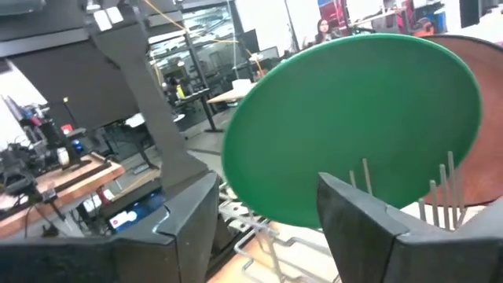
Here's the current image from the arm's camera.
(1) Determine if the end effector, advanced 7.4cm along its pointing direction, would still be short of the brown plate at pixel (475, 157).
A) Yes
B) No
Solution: A) Yes
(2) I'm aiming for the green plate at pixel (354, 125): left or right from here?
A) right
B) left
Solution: A) right
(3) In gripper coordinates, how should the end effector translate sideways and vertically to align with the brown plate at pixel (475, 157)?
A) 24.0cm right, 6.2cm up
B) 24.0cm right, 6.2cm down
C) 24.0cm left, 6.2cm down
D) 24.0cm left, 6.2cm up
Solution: B) 24.0cm right, 6.2cm down
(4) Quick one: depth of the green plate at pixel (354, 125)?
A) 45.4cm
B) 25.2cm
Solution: B) 25.2cm
